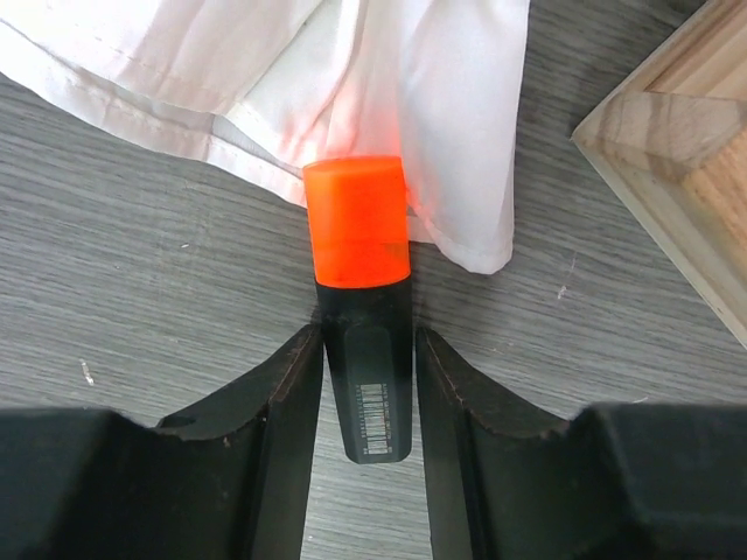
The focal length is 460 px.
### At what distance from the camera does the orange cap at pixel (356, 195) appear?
Estimated at 11.2cm.

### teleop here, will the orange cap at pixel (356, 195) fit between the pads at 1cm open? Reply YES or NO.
NO

